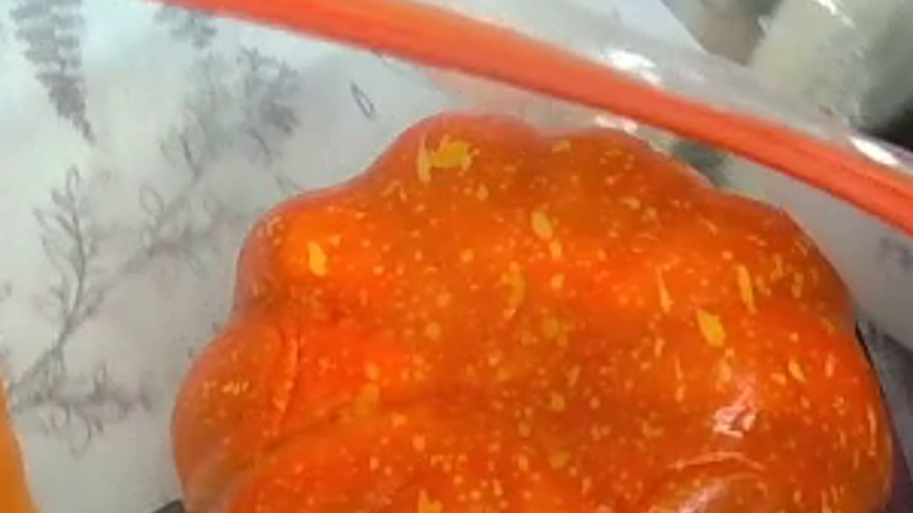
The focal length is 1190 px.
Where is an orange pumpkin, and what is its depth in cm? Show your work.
Position in the image: (535, 414)
Endpoints: (176, 418), (884, 500)
Span in the image = √((884 - 176)² + (500 - 418)²) = 713 px
Actual span ≈ 7.5 cm
Distance from the camera = focal length × actual span / span in the image = 1190 × 7.5 / 713 = 12.5 cm
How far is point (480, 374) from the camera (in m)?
0.12
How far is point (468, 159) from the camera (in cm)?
13.2
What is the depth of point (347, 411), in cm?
11.9
